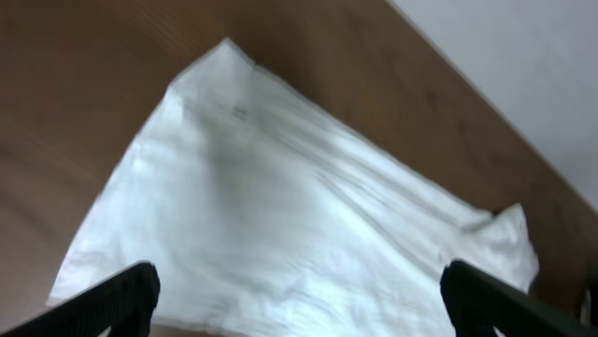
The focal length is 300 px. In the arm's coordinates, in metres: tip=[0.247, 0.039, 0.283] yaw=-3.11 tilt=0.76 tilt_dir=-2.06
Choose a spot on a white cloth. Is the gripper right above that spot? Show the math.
White cloth: at (300, 237)
Spot straight below the gripper: (192, 238)
Gap right in the image ≈ 0.138 m
Gap up in the image ≈ 0.001 m
Image right, in the arm's axes = (cos(yaw), sin(yaw)) = (cos(-3.11), sin(-3.11)) = (-1.000, -0.032)
Image up, in the arm's axes = (-sin(yaw), cos(yaw)) = (0.032, -1.000)
Move = gap right × image right + gap up × image up = 0.138 × (-1.000, -0.032) + 0.001 × (0.032, -1.000) = (-0.138, -0.005) m
Target = tip + move = (0.247, 0.039) + (-0.138, -0.005) = (0.109, 0.034) m
Length of the move = √((-0.138)² + (-0.005)²) = 0.138 m
Lined up (within 0.02 m)? 0.138 ≥ 0.02, so no
